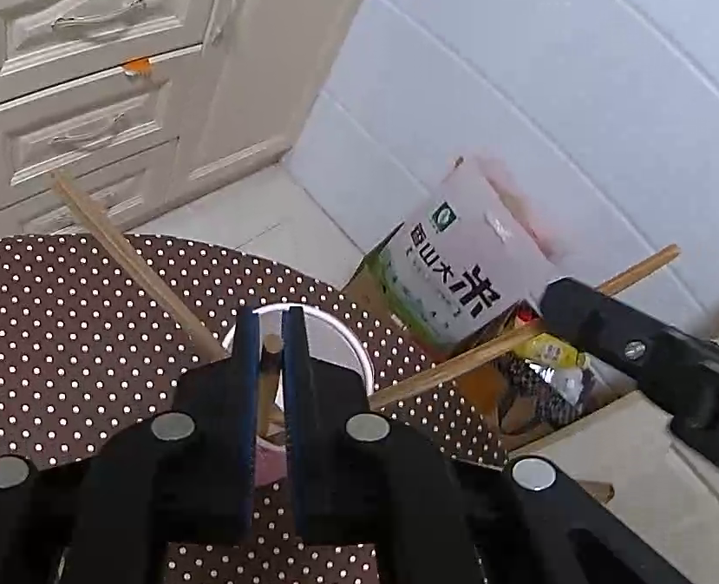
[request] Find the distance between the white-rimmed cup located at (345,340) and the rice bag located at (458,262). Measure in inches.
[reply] 28.3 inches
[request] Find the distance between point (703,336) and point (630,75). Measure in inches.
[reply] 20.3 inches
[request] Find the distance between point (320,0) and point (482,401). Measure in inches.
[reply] 31.3 inches
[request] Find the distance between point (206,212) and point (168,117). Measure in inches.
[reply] 15.8 inches
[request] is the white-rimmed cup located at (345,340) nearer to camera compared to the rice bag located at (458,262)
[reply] Yep
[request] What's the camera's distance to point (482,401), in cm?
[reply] 95.7 centimetres
